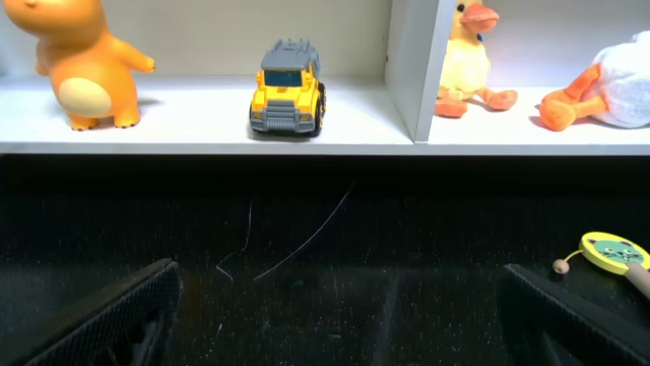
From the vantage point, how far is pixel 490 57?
1.325 feet

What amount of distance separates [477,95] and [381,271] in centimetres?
22.5

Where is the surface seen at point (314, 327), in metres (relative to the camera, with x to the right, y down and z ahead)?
(-0.003, 0.109, 0.249)

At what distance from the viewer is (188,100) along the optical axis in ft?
1.246

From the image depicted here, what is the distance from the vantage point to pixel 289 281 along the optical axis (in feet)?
0.938

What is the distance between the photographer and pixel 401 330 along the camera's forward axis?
247 millimetres

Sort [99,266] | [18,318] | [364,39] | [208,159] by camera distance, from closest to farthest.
1. [18,318]
2. [99,266]
3. [364,39]
4. [208,159]

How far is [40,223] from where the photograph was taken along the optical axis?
0.348m

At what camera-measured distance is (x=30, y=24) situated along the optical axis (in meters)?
0.244

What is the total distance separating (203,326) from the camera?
0.817 feet

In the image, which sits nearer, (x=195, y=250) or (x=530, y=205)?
(x=195, y=250)

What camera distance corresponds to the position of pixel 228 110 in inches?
13.87

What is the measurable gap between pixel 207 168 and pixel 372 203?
224 mm

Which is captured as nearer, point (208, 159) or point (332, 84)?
point (332, 84)

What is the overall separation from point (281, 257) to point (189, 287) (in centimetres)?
8.3

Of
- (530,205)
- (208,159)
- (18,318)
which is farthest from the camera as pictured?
(208,159)

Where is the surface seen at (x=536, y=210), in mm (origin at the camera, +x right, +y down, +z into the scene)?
(247, 31, 368)

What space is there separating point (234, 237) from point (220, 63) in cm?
25.3

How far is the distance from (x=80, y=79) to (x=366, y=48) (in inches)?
12.65

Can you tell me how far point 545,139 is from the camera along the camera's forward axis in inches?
11.73

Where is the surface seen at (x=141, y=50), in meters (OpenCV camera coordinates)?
(-0.237, -0.180, 0.440)

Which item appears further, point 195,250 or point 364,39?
point 364,39

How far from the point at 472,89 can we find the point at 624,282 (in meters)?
0.221
